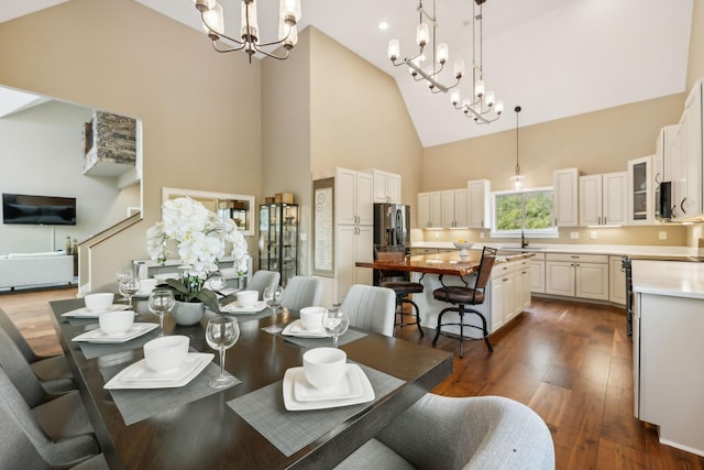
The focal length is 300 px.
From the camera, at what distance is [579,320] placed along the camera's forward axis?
13.7 feet

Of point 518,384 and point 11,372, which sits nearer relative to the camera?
point 11,372

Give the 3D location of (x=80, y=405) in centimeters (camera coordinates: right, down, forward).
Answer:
(-124, 78, 138)

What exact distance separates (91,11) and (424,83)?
18.0 feet

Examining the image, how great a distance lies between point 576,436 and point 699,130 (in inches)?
89.2

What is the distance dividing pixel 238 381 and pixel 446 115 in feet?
23.1

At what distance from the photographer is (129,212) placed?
27.0 feet

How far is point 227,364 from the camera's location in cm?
110

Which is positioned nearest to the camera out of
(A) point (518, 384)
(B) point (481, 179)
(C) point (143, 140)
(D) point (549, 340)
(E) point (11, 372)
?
(E) point (11, 372)

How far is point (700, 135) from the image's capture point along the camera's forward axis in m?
2.11

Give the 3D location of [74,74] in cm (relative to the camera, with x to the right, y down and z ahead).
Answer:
(-349, -202, 378)

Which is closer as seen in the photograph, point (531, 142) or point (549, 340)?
point (549, 340)

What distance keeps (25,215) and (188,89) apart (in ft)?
18.1

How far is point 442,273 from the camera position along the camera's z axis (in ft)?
9.60

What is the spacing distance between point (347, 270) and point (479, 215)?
3.39 metres

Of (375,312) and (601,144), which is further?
(601,144)

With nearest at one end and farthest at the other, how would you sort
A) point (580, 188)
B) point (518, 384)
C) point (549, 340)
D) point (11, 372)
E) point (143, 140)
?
point (11, 372) → point (518, 384) → point (549, 340) → point (143, 140) → point (580, 188)

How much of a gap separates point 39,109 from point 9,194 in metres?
2.13

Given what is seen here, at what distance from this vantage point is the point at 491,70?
566cm

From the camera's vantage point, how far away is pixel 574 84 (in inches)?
208

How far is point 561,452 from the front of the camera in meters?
1.70

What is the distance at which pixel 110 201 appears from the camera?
8.12 metres

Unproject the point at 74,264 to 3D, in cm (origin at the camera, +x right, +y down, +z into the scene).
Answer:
(-614, 66, 665)
